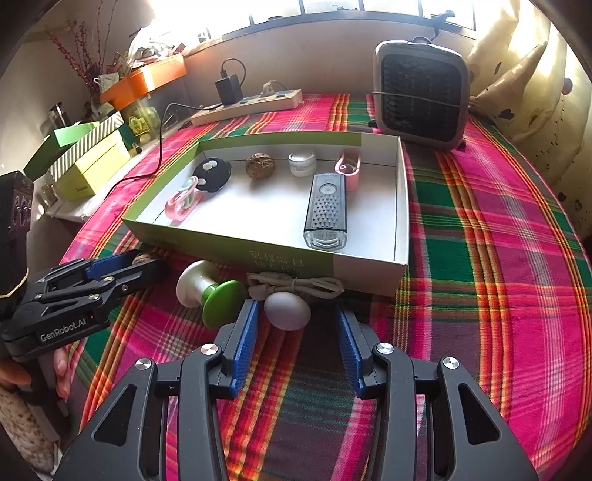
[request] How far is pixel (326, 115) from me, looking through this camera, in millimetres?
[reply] 331 mm
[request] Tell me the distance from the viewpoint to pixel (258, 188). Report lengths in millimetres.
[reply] 215 mm
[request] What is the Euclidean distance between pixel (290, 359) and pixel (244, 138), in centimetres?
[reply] 22.7 cm
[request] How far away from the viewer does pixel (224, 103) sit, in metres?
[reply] 0.411 m
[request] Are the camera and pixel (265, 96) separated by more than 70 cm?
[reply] no
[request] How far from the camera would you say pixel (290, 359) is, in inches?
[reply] 4.5 in
